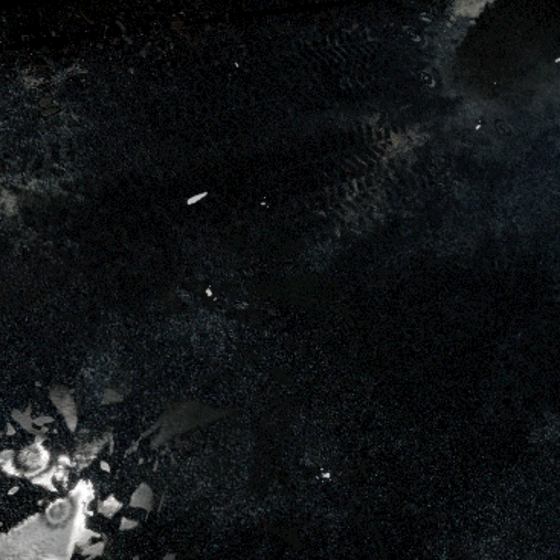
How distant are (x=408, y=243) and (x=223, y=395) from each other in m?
1.99

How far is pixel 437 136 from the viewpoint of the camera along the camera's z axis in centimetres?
467

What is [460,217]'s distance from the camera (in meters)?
4.34

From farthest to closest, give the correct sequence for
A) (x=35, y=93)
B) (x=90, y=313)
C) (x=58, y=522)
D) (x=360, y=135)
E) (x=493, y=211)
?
1. (x=493, y=211)
2. (x=360, y=135)
3. (x=35, y=93)
4. (x=90, y=313)
5. (x=58, y=522)

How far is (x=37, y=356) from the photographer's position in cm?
253

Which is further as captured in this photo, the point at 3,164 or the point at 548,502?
the point at 548,502

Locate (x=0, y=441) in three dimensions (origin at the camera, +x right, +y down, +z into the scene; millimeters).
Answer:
(-1393, 802, 2310)

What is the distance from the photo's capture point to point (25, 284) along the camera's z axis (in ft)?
8.67

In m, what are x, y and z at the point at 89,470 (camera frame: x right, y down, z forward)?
(-0.99, 0.98, 2.43)

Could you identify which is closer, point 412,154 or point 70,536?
point 70,536

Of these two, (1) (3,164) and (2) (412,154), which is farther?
(2) (412,154)

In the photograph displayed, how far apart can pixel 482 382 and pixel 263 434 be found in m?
1.78

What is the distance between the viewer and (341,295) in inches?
138

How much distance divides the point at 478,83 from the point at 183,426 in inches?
184

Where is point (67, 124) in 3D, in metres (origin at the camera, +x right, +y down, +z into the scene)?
(-1.44, -1.05, 3.15)

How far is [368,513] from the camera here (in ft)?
9.71

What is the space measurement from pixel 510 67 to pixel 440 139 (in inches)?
71.8

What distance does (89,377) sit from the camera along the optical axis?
8.52 feet

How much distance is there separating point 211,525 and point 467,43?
215 inches

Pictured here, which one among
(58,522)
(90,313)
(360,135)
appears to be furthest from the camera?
(360,135)

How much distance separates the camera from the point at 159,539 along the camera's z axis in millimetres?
2442

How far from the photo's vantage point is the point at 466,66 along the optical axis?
535cm

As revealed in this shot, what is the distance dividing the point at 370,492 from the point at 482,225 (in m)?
2.55
